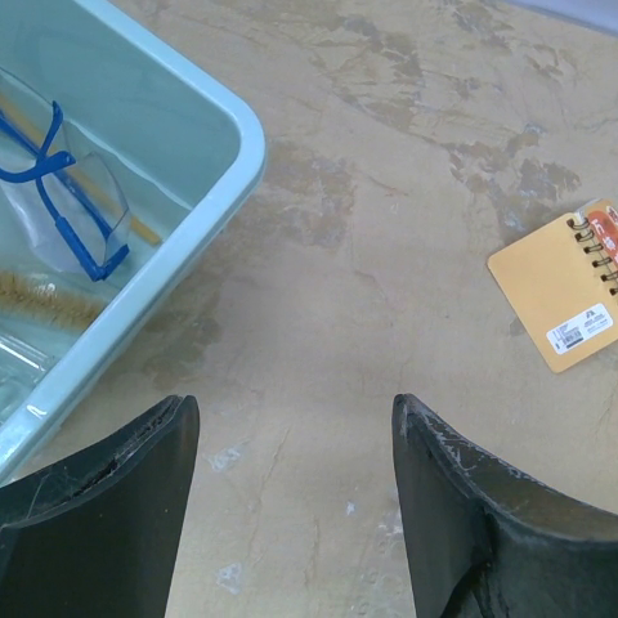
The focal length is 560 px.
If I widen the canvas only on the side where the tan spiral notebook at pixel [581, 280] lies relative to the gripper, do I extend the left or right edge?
Right
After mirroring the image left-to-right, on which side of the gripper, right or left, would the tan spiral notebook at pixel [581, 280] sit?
Left
